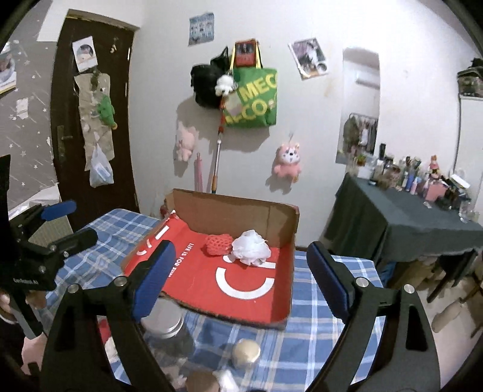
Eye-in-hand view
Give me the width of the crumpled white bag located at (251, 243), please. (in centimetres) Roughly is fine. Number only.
9
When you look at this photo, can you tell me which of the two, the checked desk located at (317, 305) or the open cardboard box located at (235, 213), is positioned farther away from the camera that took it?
open cardboard box
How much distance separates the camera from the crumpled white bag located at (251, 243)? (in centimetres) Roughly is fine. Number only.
43
